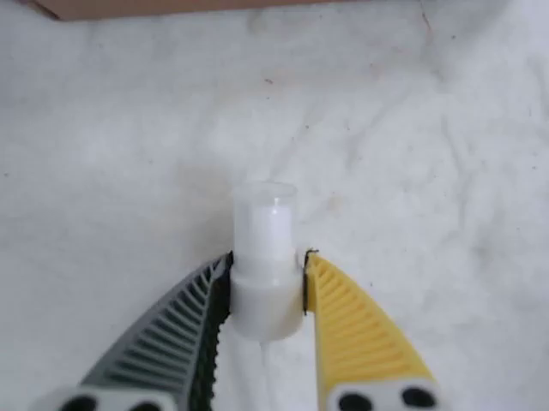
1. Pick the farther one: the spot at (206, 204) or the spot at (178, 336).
spot at (206, 204)
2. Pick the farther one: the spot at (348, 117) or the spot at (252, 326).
spot at (348, 117)
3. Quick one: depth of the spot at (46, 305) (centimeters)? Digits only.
16.4
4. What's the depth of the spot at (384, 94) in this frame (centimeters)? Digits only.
16.6
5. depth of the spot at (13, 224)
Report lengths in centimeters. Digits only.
16.1
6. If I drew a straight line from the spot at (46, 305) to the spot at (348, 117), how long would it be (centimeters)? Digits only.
15.1
